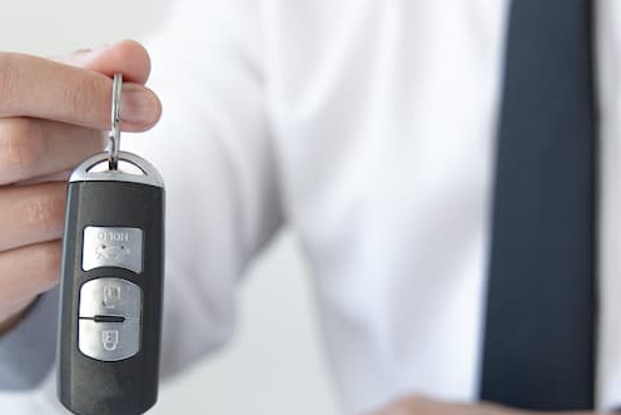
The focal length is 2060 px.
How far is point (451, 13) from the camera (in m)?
1.07
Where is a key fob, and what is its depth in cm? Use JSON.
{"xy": [110, 290], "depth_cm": 62.8}
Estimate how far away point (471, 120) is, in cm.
104.8
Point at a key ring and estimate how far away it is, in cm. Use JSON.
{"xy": [115, 120], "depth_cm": 66.7}
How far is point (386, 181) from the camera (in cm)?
107.8
